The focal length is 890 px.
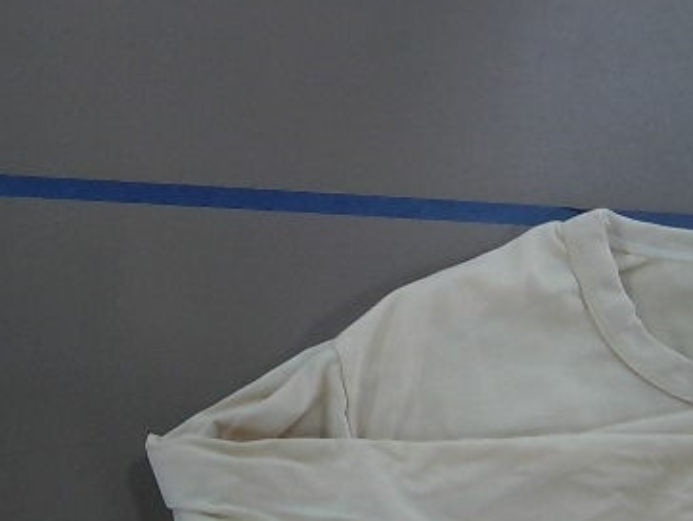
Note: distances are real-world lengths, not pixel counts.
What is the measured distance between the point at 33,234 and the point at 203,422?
112 millimetres

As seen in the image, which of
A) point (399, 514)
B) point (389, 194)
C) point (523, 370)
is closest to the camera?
point (399, 514)

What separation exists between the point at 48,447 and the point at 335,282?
137mm

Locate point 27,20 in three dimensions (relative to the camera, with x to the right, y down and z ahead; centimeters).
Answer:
(-15.0, -11.3, 41.5)

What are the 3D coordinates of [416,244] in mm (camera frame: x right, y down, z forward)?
(31, -7, 396)

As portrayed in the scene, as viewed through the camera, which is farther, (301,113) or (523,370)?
(301,113)

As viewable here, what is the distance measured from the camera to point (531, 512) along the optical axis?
353 mm

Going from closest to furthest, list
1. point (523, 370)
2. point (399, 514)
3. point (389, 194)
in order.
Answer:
point (399, 514)
point (523, 370)
point (389, 194)

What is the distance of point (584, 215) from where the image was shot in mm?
398

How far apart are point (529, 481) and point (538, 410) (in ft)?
0.096

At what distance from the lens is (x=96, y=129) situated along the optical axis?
399 millimetres

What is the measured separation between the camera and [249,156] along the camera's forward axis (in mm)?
402

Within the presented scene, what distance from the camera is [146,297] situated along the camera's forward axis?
37.7cm

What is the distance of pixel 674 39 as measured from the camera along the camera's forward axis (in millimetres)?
441

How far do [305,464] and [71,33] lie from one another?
0.748ft

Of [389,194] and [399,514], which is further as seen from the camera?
[389,194]

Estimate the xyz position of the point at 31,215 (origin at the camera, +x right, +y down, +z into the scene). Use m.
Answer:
(-0.138, -0.020, 0.384)

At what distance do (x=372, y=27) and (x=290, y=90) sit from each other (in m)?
0.052

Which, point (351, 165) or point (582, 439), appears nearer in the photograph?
point (582, 439)

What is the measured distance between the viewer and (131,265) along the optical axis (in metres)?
0.380

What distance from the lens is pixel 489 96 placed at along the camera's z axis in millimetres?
422

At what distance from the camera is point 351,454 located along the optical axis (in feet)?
1.158

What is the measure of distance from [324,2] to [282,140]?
7.6 cm
